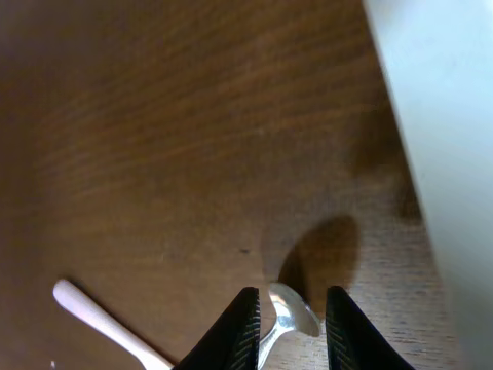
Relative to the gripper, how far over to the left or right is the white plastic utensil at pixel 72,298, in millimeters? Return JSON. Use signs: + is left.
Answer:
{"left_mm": 159}
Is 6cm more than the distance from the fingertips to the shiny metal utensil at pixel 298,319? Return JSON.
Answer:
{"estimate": true}
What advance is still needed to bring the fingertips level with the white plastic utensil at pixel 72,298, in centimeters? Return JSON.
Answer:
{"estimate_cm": 10.6}
